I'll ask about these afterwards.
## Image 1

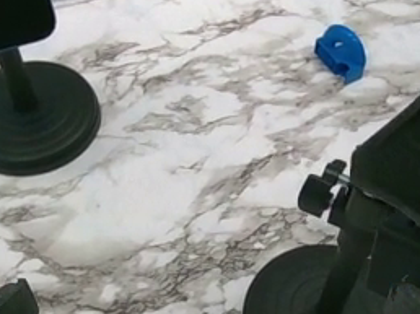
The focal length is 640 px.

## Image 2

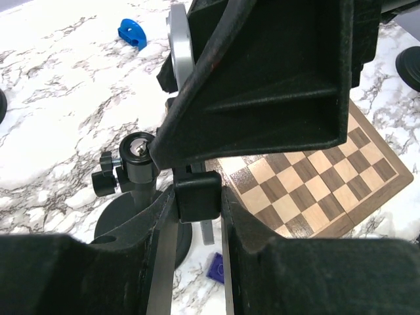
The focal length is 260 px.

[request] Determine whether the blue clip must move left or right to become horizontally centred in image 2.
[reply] Right
